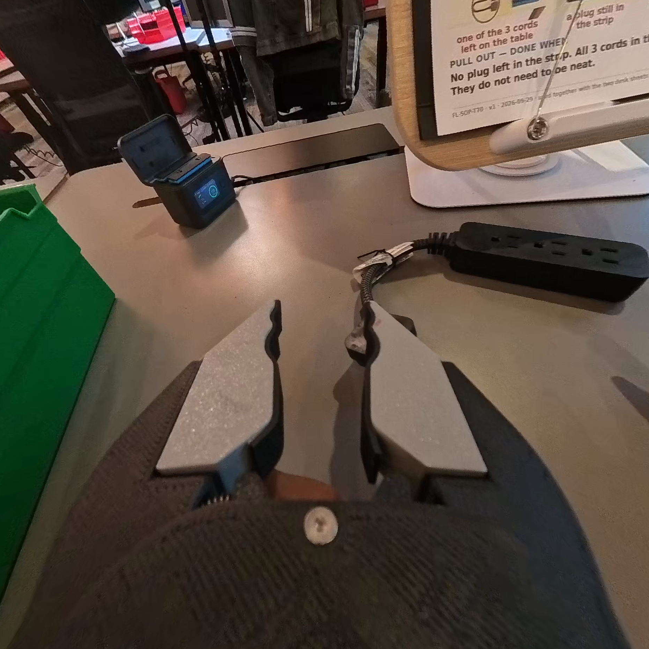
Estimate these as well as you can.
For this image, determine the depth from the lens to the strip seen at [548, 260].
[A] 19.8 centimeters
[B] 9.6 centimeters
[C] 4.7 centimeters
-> [A] 19.8 centimeters
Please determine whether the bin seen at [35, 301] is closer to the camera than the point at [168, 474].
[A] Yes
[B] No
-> [B] No
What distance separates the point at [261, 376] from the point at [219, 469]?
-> 3.0 centimeters
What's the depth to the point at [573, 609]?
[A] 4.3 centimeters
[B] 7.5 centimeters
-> [A] 4.3 centimeters
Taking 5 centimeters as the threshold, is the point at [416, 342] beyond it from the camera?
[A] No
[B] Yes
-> [B] Yes
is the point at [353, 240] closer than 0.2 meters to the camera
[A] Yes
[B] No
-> [B] No
